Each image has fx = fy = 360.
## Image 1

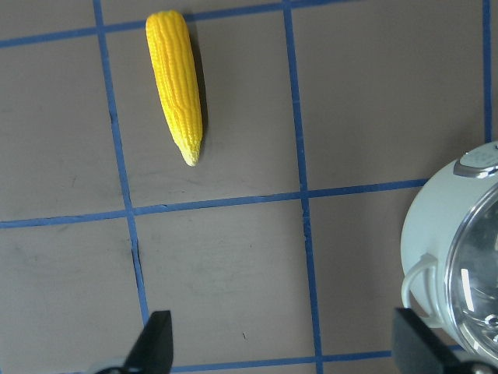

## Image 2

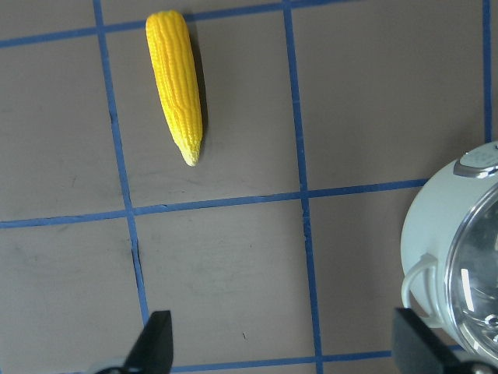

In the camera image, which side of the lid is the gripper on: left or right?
left

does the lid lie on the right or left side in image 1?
right

